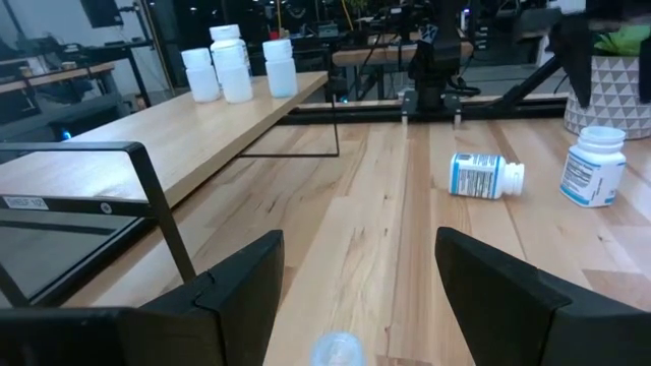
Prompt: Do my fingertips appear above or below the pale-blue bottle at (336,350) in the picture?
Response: above

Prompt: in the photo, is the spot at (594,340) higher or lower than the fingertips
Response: lower

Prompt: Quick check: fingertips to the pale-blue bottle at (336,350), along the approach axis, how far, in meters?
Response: about 0.048 m

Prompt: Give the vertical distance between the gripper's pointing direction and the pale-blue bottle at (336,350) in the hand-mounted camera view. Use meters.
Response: down: 0.097 m

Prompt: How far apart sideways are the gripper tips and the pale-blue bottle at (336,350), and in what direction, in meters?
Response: left: 0.006 m

